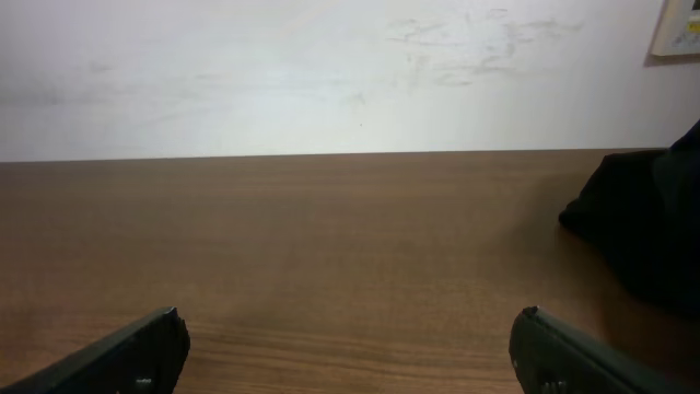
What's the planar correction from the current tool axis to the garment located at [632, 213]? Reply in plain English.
In the gripper's own frame, pointing the fingers straight at the garment located at [632, 213] calls for a shift of 25.4 centimeters right and 7.4 centimeters down.
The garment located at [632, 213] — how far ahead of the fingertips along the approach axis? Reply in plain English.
In the gripper's forward direction, the gap from the tips to the garment measures 20.9 centimeters.
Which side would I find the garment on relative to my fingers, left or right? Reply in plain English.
To grasp the garment, the jaws have to slide right.
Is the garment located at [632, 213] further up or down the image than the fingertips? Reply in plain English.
The garment located at [632, 213] is further up in the image.
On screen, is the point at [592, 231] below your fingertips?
No.
